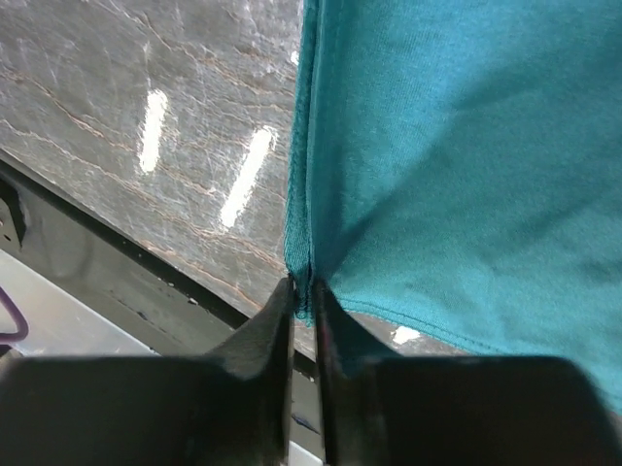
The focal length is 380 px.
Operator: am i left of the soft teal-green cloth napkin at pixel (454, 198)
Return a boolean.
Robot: True
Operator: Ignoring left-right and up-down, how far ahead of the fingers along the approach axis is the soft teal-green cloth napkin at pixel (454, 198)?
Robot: 1.3 cm
